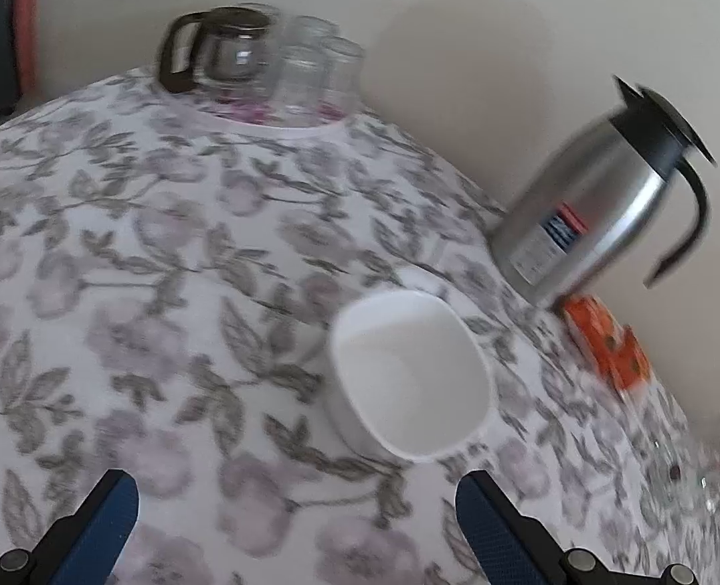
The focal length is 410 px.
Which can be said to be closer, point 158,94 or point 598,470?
point 598,470

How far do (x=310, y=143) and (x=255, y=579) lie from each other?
0.43m

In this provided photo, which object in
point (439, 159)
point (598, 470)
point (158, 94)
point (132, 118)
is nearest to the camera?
point (598, 470)

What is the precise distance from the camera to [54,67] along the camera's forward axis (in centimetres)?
85.8

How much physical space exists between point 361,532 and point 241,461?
9.1 cm

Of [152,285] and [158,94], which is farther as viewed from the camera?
[158,94]

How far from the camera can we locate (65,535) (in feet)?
0.20

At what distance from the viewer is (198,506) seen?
0.667ft

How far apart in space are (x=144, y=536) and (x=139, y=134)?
38.1cm

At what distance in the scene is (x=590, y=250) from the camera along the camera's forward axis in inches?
14.67

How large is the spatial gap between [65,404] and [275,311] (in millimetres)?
164

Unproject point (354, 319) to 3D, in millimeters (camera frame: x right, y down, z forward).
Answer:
(-3, 17, 262)

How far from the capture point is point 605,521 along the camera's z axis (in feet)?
1.03

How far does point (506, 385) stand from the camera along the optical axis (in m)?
0.35

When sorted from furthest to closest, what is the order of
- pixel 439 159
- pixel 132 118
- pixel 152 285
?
pixel 439 159 → pixel 132 118 → pixel 152 285

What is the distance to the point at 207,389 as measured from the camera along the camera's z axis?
24.8cm

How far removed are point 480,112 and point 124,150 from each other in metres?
0.44

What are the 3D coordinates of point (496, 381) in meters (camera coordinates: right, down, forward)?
(0.124, 0.075, 0.349)

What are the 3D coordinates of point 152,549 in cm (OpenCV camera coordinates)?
(-11.4, 14.4, 17.7)

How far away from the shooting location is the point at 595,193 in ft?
1.14

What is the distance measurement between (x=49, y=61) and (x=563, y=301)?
4.703 feet

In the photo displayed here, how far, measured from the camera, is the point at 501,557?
8.1 centimetres
